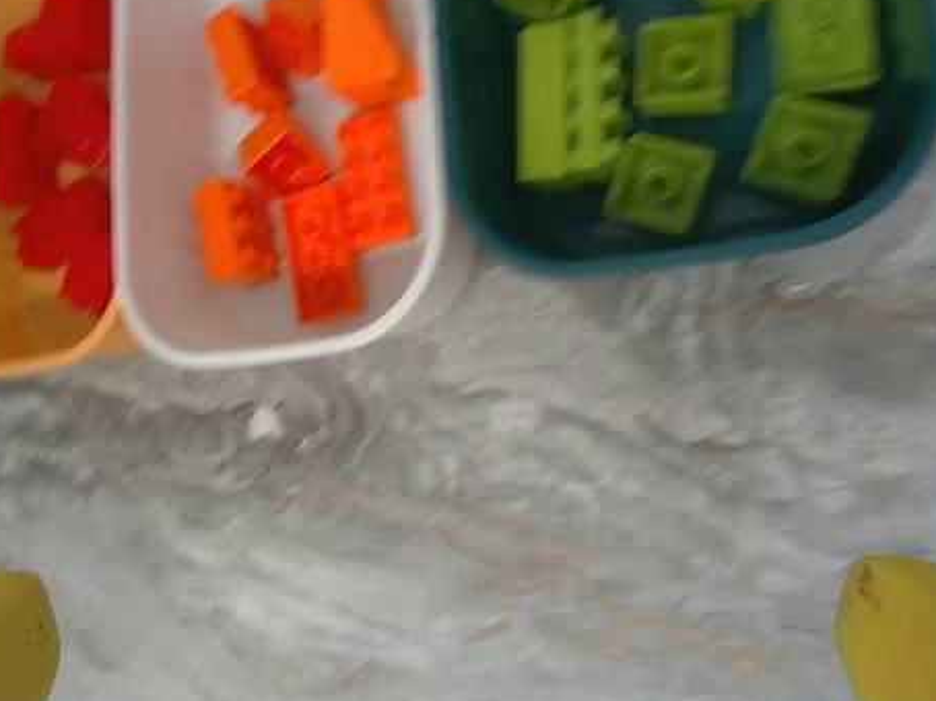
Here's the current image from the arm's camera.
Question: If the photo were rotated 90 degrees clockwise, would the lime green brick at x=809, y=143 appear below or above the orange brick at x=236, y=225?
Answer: Below.

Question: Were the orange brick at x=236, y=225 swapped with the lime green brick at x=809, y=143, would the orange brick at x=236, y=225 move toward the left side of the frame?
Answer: No.

